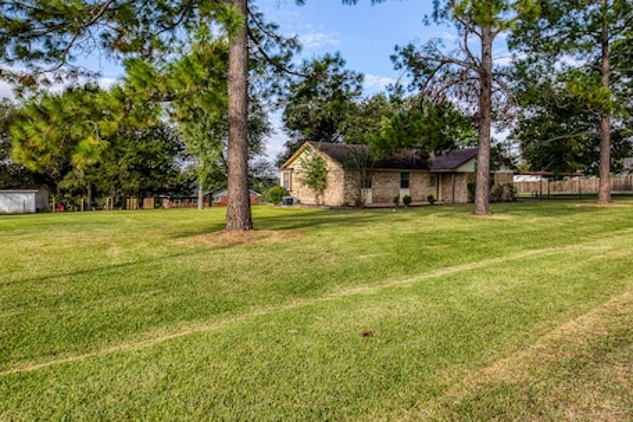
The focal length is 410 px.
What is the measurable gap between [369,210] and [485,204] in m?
6.03

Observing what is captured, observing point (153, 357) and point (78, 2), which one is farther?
point (78, 2)

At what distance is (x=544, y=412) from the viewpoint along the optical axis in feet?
7.78

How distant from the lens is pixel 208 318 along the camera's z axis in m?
4.32

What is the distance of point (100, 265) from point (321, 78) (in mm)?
7425

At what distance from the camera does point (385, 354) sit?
10.5ft

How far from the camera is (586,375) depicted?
2.78 m

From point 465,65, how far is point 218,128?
16.1m

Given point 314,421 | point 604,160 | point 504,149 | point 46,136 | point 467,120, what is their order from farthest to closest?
point 504,149 > point 604,160 > point 467,120 > point 46,136 > point 314,421

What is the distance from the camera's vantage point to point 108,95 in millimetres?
7047

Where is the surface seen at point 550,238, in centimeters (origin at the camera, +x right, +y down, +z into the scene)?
(540, 61, 921)

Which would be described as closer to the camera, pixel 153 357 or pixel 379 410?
pixel 379 410

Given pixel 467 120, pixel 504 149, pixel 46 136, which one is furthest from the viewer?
pixel 504 149

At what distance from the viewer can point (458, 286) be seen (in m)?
5.14

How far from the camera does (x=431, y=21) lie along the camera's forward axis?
46.6 ft

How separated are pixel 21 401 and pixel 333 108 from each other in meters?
10.3

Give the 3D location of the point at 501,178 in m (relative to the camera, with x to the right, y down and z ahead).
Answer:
(12.50, -2.22, 26.78)

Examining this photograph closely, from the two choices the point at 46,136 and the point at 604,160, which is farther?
the point at 604,160

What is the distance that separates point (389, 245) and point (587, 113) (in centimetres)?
2327

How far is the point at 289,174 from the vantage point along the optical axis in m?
29.1

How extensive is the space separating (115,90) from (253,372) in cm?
599

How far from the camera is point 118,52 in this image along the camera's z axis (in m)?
10.7

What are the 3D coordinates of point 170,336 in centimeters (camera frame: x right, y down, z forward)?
(-129, 111, 382)
